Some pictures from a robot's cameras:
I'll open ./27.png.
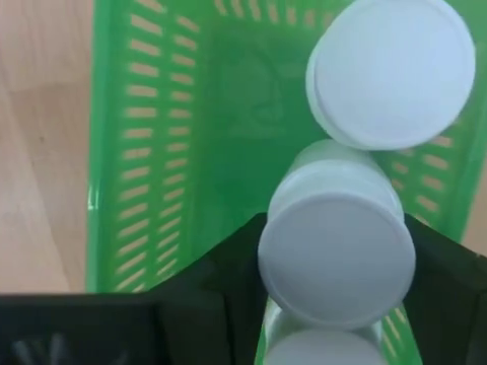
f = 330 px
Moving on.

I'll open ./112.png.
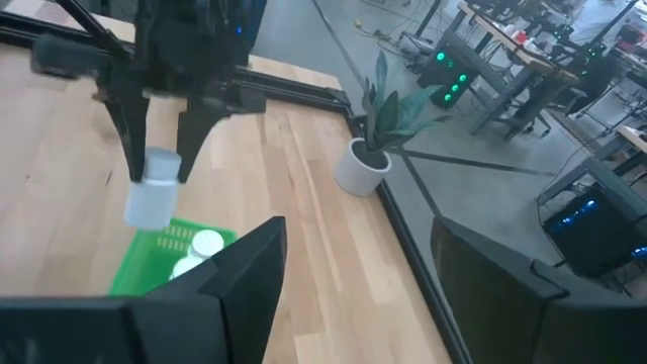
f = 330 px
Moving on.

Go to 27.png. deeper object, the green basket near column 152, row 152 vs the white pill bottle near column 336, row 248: The green basket.
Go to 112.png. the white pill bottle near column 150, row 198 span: 7.7 cm.
